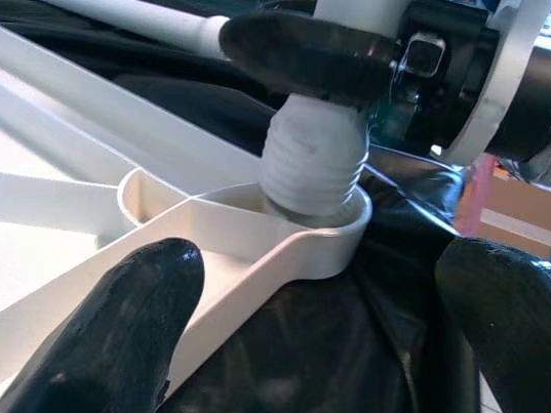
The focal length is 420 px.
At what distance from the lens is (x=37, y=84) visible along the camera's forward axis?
0.325 m

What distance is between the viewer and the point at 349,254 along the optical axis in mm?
230

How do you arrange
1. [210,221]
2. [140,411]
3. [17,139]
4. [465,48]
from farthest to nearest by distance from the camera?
[17,139] → [210,221] → [465,48] → [140,411]

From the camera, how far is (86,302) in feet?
0.228

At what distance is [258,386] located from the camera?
0.594 ft

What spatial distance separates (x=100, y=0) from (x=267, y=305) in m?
0.449

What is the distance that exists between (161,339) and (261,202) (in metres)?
0.151

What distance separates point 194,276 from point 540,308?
2.62 inches

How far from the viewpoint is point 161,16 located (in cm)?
43.7

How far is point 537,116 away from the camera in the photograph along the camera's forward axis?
0.486 ft

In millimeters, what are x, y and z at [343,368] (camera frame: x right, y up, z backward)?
(32, -76, -193)

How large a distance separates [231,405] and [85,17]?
0.510 m

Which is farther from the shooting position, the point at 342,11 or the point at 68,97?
the point at 68,97

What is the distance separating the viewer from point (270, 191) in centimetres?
21.1

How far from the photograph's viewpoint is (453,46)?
0.146 metres

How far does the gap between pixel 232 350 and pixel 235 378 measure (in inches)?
0.51

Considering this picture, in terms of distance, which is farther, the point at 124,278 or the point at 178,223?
the point at 178,223

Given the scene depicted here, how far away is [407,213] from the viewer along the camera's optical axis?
25.9 cm

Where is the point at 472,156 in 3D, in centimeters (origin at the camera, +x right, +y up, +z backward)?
(7.6, 1.9, -15.8)

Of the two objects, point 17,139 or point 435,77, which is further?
point 17,139

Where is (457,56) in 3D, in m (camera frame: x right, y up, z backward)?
(0.064, 0.053, -0.145)

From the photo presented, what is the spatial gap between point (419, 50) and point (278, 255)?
104 millimetres

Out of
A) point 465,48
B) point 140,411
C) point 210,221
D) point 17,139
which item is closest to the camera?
point 140,411
